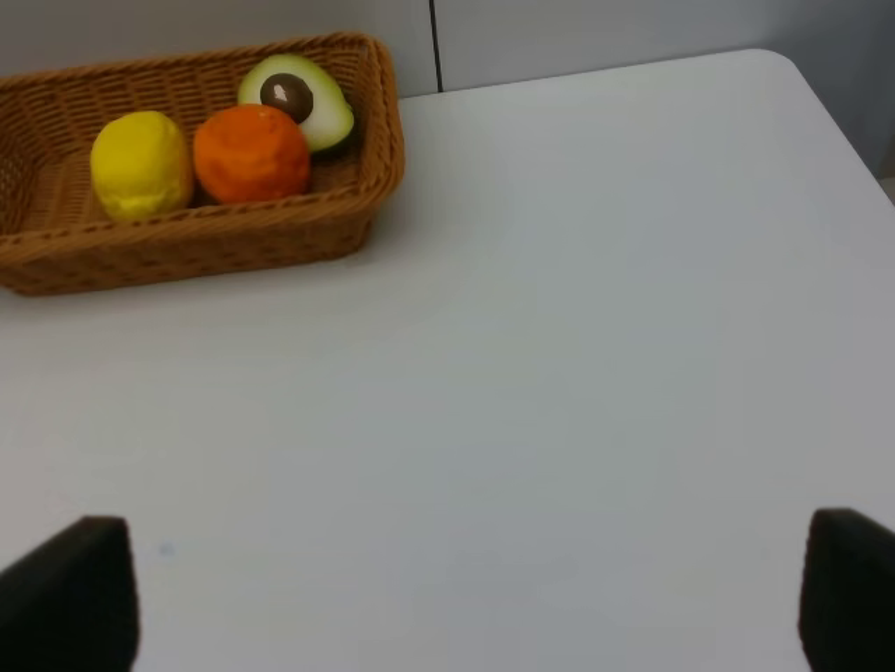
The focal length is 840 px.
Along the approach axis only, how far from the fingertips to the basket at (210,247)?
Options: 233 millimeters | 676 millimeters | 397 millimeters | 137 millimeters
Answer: 397 millimeters
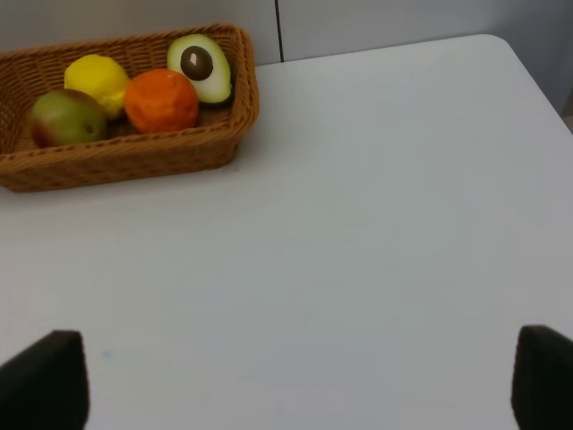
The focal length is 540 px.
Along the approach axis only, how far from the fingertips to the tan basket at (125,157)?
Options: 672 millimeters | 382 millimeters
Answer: 382 millimeters
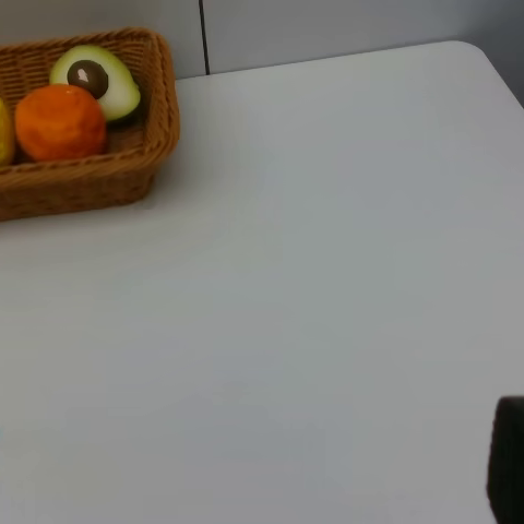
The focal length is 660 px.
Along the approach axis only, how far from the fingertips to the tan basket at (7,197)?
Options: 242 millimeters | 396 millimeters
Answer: 396 millimeters
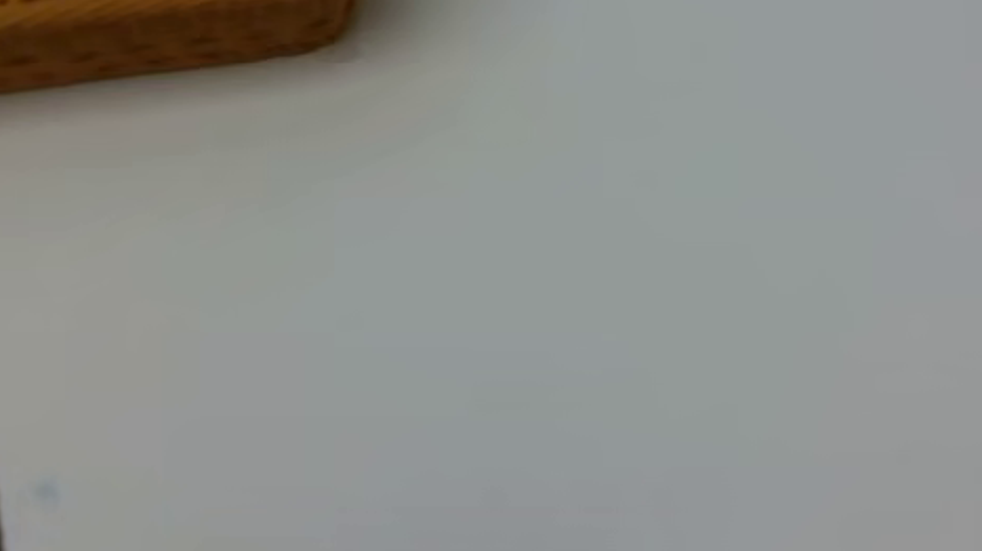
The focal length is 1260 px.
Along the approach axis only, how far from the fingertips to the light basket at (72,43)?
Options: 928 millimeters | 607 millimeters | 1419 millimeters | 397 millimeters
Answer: 397 millimeters
